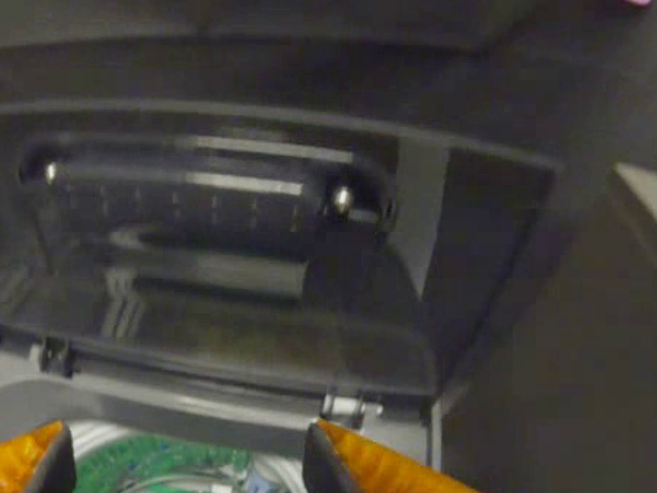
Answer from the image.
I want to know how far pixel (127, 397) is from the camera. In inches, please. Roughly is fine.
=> around 13 inches
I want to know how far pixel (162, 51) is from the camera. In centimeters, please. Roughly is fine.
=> around 46 centimeters
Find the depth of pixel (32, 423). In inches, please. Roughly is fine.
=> around 12 inches
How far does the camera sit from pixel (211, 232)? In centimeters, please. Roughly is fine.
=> around 25 centimeters
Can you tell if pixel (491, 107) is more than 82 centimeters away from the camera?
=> no
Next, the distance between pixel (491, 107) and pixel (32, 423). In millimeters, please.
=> around 643 millimeters
